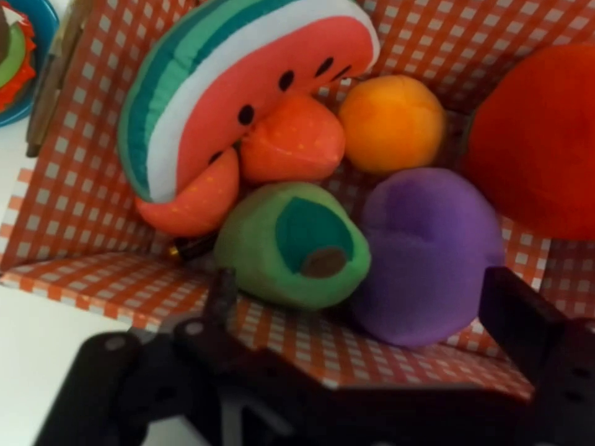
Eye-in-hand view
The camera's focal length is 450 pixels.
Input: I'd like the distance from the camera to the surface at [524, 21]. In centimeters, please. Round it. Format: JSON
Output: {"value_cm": 20}
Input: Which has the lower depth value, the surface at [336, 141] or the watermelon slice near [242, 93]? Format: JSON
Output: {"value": "watermelon slice near [242, 93]"}
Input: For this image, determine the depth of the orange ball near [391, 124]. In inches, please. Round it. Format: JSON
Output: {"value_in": 9}
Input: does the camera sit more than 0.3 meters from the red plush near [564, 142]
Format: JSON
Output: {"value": false}
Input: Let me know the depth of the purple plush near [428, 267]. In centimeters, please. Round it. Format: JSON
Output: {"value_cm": 19}
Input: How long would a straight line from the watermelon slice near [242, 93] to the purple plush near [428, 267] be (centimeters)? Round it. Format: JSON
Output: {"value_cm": 10}
